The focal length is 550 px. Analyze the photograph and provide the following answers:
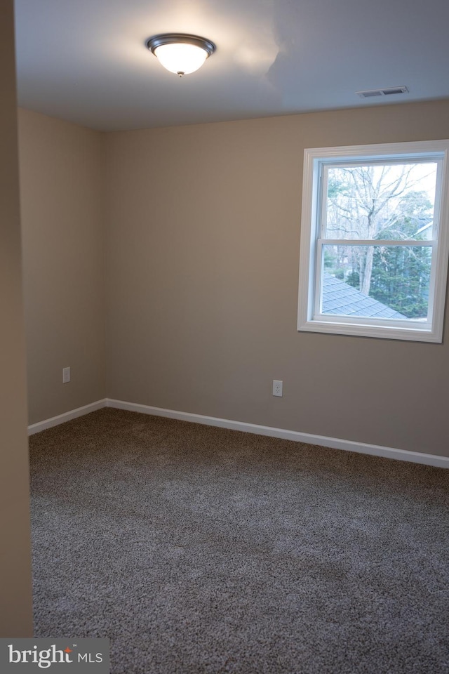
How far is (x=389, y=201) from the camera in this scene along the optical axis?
388 cm

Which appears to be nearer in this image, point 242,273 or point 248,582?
point 248,582

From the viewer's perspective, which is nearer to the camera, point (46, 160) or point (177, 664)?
point (177, 664)

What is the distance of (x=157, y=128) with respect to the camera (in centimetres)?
446

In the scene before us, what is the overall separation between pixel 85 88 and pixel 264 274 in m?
1.77

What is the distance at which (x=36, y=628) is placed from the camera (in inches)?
82.9

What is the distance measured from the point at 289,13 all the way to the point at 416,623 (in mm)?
2529

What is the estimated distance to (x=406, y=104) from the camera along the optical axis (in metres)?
3.58

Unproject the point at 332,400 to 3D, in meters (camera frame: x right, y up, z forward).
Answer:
(0.80, -0.47, 4.09)

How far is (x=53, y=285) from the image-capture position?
4.36 metres

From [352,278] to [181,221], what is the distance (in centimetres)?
145

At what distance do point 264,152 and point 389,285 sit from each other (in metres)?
1.34

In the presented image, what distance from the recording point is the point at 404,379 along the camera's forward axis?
3.83 meters

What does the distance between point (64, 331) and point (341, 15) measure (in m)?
3.15

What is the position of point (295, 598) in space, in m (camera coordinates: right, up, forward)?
(0.30, -1.11, 2.33)

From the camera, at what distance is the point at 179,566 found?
2.55 metres

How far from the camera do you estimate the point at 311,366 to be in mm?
4137

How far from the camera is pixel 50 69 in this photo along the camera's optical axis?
3.03m

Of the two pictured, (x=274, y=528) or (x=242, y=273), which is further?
(x=242, y=273)

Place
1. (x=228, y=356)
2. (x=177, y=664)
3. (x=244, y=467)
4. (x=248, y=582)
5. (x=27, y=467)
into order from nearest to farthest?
(x=27, y=467) → (x=177, y=664) → (x=248, y=582) → (x=244, y=467) → (x=228, y=356)

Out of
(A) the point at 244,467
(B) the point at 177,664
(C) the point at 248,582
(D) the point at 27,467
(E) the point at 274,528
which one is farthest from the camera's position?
(A) the point at 244,467

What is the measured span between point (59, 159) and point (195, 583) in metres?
3.32

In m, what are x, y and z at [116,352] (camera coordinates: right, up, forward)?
(-0.97, -0.14, 4.95)
